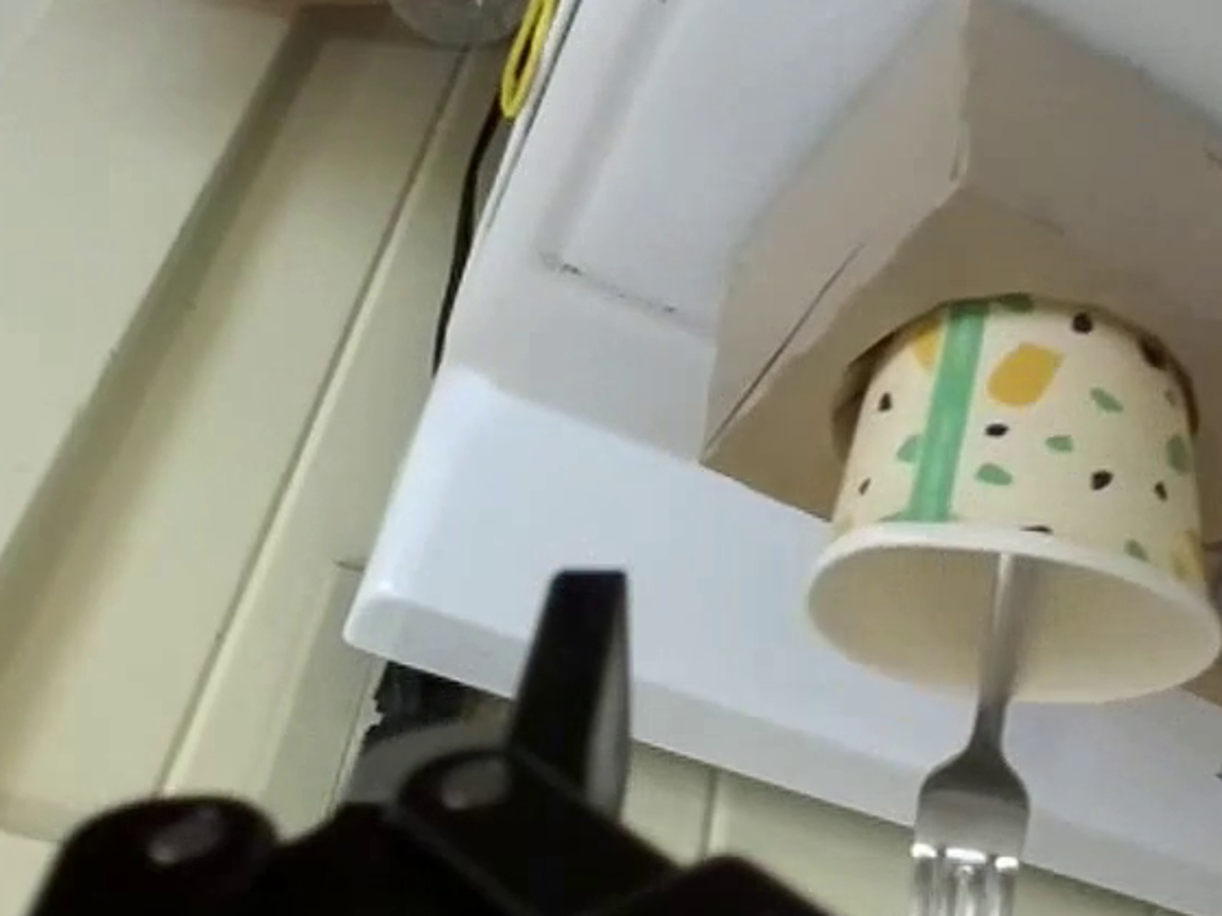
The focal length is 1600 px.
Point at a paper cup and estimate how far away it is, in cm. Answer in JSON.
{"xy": [1026, 414], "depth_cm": 32.7}
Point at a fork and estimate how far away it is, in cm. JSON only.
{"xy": [976, 801], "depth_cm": 37.1}
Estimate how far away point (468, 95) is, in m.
0.724
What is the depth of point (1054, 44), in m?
0.362
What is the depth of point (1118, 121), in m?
0.356
